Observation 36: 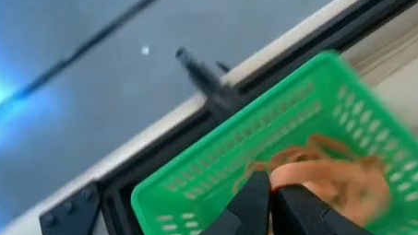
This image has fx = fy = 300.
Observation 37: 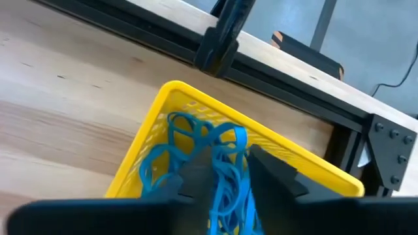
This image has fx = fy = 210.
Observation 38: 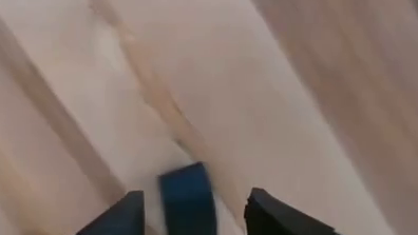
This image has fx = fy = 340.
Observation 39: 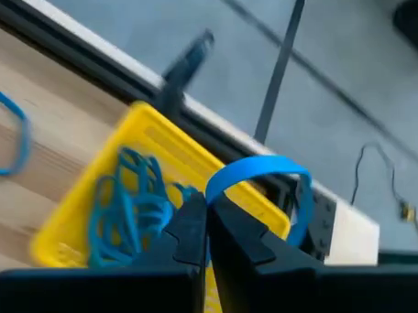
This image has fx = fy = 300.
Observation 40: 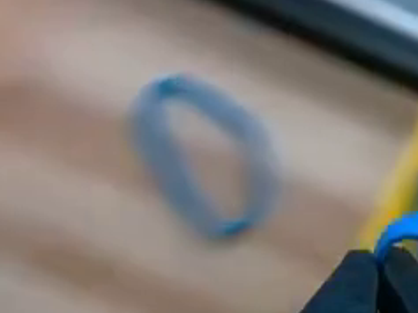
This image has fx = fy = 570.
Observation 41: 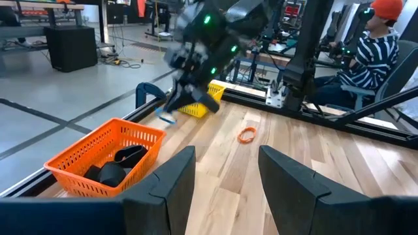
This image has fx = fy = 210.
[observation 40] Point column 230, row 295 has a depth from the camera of 22.1 centimeters.
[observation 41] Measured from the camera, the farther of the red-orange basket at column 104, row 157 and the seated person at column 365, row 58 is the seated person.
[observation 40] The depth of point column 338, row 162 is 24.5 centimeters.
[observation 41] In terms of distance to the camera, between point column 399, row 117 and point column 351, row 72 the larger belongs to point column 399, row 117.
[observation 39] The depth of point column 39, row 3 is 21.7 centimeters.
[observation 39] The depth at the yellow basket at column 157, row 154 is 23.1 centimeters.
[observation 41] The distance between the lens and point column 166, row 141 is 45.8 centimeters.
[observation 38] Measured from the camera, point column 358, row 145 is 13.4 centimeters away.
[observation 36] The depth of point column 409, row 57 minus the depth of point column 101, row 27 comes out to -157.6 centimeters.
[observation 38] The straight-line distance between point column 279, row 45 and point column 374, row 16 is 3.1 centimeters.
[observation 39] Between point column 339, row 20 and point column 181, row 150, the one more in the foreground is point column 181, row 150.
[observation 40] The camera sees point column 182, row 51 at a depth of 26.5 centimeters.
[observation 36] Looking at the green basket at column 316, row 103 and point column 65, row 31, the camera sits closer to the green basket at column 316, row 103.
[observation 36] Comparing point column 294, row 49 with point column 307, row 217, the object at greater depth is point column 294, row 49.
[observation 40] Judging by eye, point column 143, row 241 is 22.9 centimeters from the camera.
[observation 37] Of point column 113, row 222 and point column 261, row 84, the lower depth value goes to point column 113, row 222.
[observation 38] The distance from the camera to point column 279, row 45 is 12.9 centimeters.
